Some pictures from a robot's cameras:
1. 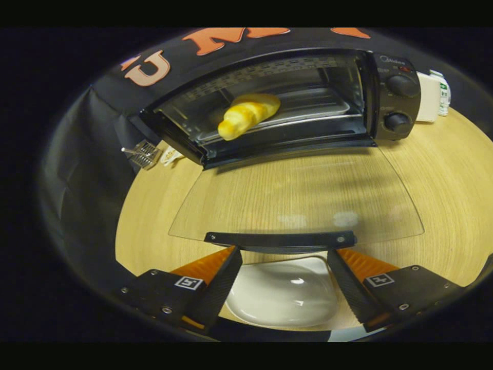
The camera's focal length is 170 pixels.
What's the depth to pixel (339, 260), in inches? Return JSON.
{"estimate_in": 4.0}
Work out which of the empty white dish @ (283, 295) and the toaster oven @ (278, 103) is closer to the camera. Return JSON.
{"estimate": "empty white dish"}
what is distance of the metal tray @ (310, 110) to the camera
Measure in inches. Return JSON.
{"estimate_in": 8.1}
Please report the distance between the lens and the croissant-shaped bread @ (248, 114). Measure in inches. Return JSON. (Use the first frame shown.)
{"estimate_in": 7.8}
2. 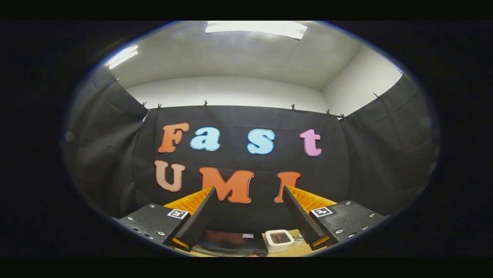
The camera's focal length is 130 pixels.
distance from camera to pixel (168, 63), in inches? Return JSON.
{"estimate_in": 68.6}
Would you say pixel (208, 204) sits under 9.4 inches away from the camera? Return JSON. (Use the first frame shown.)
{"estimate": false}
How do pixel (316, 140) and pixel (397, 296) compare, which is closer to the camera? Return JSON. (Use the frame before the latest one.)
{"estimate": "pixel (397, 296)"}
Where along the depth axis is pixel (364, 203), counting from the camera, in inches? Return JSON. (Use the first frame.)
{"estimate_in": 6.9}
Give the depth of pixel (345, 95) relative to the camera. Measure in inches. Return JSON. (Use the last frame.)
{"estimate_in": 80.1}
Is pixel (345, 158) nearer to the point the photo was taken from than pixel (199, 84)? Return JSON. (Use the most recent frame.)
{"estimate": true}
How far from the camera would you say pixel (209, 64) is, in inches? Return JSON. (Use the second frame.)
{"estimate_in": 81.6}
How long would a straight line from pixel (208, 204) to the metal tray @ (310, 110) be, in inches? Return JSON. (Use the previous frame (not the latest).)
{"estimate_in": 9.8}
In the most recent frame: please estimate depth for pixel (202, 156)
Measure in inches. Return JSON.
{"estimate_in": 39.3}
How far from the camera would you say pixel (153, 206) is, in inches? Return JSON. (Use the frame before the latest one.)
{"estimate_in": 16.6}
